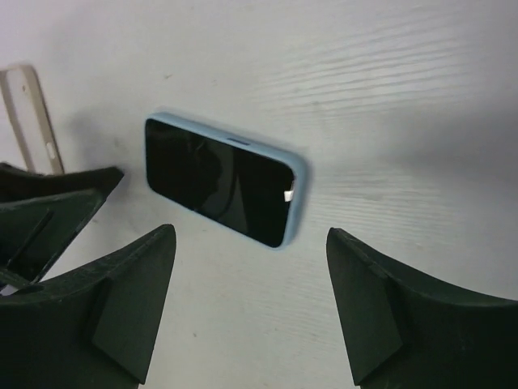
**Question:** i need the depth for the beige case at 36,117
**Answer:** 383 millimeters

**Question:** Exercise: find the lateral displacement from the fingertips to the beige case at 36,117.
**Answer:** left by 265 millimeters

